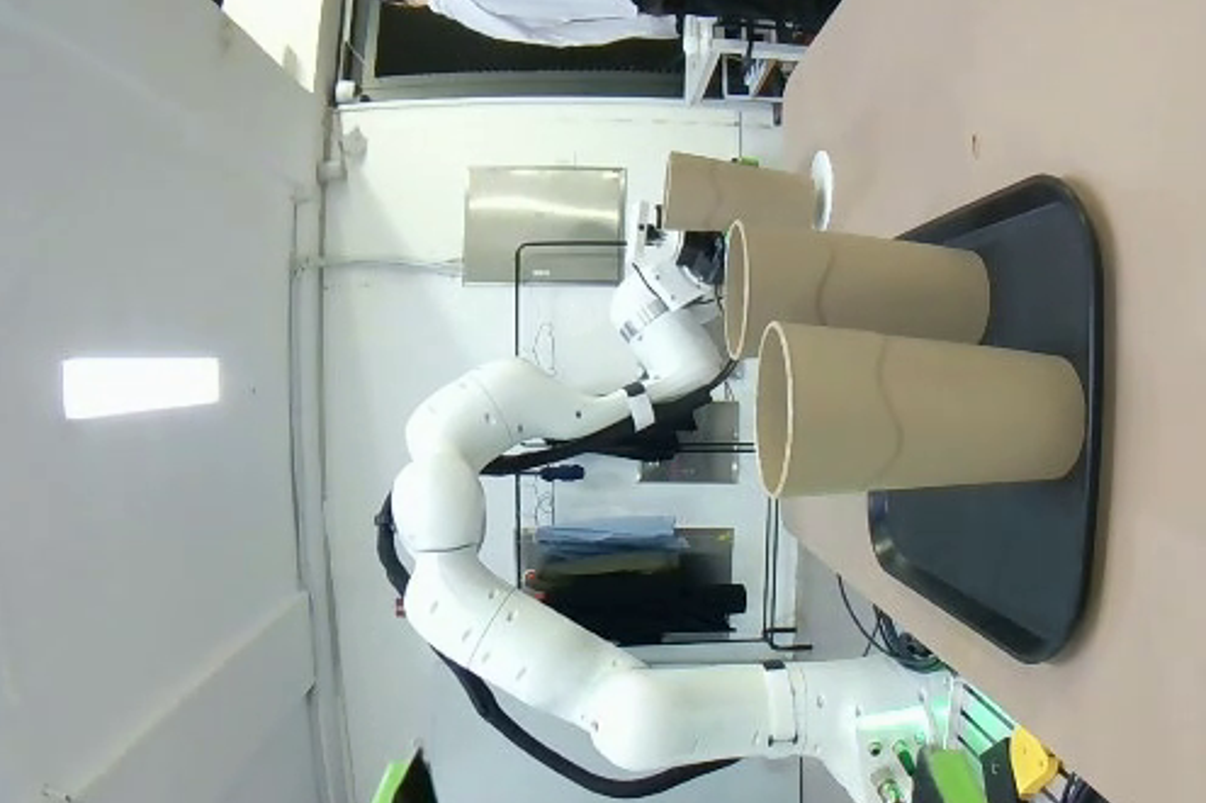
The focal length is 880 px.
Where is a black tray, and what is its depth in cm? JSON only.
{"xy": [1000, 556], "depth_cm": 50.8}
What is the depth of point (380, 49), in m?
4.117
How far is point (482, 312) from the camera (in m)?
4.165
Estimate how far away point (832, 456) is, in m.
0.395
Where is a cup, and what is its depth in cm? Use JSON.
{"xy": [859, 410], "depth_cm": 38.9}
